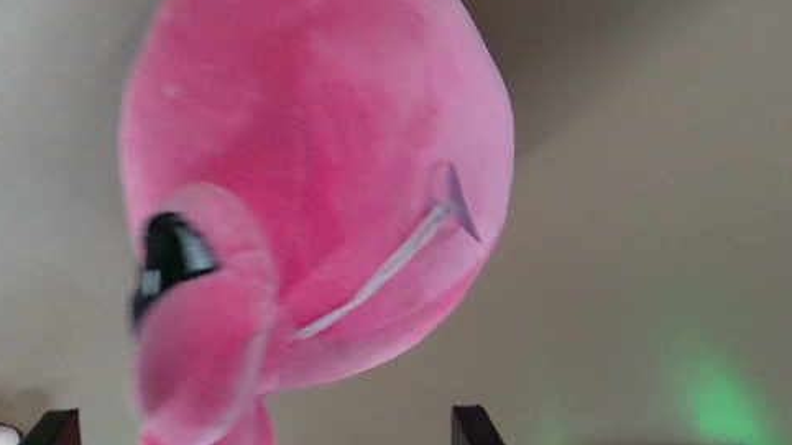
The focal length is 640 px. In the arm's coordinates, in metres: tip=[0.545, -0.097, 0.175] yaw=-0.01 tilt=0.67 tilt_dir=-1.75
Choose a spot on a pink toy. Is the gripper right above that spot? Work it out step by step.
Pink toy: pixel (317, 127)
Going straight down, the gripper lands at: (286, 308)
Offset right in the image ≈ 0.004 m
Offset up in the image ≈ 0.036 m
Image right, in the arm's axes = (cos(yaw), sin(yaw)) = (cos(-0.01), sin(-0.01)) = (1.000, -0.010)
Image up, in the arm's axes = (-sin(yaw), cos(yaw)) = (0.010, 1.000)
Move = offset right × image right + offset up × image up = 0.004 × (1.000, -0.010) + 0.036 × (0.010, 1.000) = (0.004, 0.036) m
Goal = tip + move = (0.545, -0.097) + (0.004, 0.036) = (0.549, -0.061) m
Length of the move = √(0.004² + 0.036²) = 0.036 m
Lined up (within 0.02 m)? 0.036 ≥ 0.02, so no
